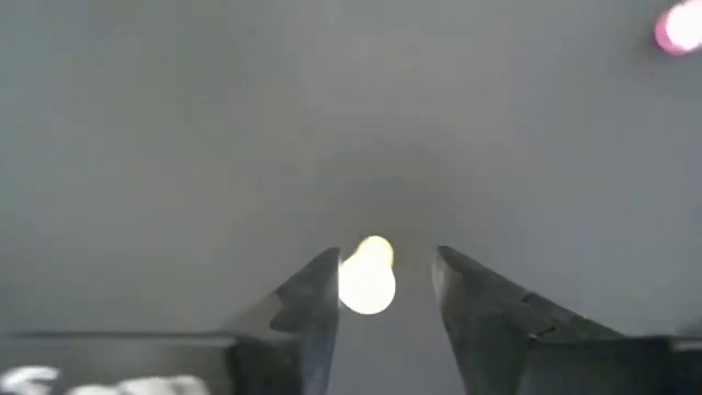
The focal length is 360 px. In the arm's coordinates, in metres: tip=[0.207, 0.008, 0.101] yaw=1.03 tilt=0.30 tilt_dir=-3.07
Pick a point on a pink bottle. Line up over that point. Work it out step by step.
Pink bottle: at (678, 25)
Going straight down, the gripper lands at: (400, 209)
Error right in the picture ≈ 0.137 m
Error up in the picture ≈ 0.098 m
Picture right, in the arm's axes = (cos(yaw), sin(yaw)) = (cos(1.03), sin(1.03)) = (0.515, 0.857)
Picture up, in the arm's axes = (-sin(yaw), cos(yaw)) = (-0.857, 0.515)
Move = error right × picture right + error up × picture up = 0.137 × (0.515, 0.857) + 0.098 × (-0.857, 0.515) = (-0.013, 0.168) m
New position = tip + move = (0.207, 0.008) + (-0.013, 0.168) = (0.194, 0.176) m
Length of the move = √((-0.013)² + 0.168²) = 0.169 m
Lined up to begin with (within 0.02 m)? 0.169 ≥ 0.02, so no
